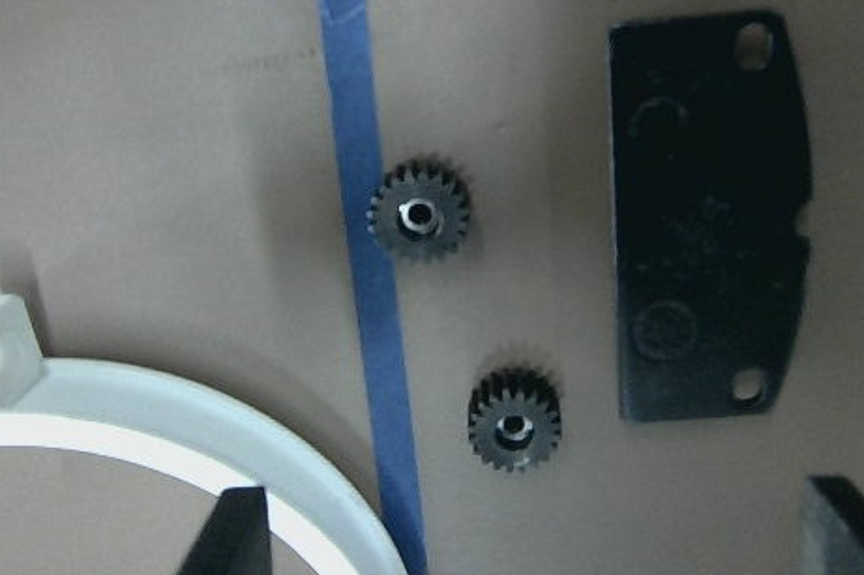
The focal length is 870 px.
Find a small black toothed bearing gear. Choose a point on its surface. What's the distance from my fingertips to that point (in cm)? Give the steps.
Where the fingertips would meet: at (527, 500), depth ≈ 16.0 cm
Small black toothed bearing gear: at (420, 212), depth ≈ 18.7 cm
Forward = object depth − fingertip depth = 18.7 − 16.0 = 2.7 cm
Right of the fingertips ≈ -2.1 cm
Down from the fingertips ≈ -5.2 cm
Distance = √(forward² + right² + down²) = √(2.7² + (-2.1)² + (-5.2)²) = 6.2 cm
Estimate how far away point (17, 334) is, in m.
0.20
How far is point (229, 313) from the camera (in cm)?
20.3
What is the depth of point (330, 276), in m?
0.20
